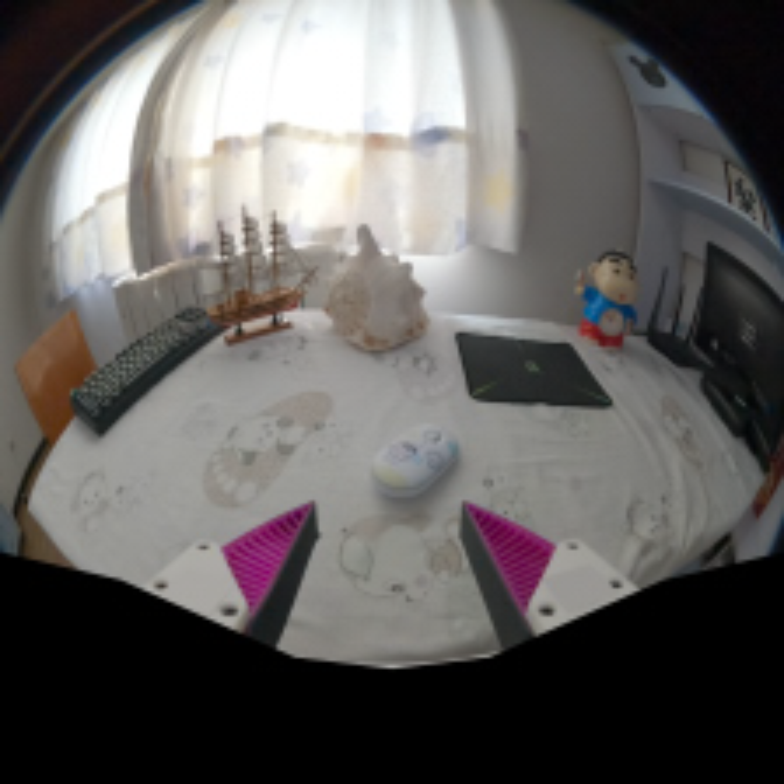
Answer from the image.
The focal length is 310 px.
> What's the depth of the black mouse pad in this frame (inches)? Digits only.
18.1
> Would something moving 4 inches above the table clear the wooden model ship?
no
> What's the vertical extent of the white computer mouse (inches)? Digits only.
0.9
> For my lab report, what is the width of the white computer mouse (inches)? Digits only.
2.2
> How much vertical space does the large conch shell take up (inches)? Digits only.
5.2
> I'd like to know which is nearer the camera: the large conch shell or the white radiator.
large conch shell
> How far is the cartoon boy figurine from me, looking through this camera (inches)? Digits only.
20.7
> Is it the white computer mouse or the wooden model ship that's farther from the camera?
wooden model ship
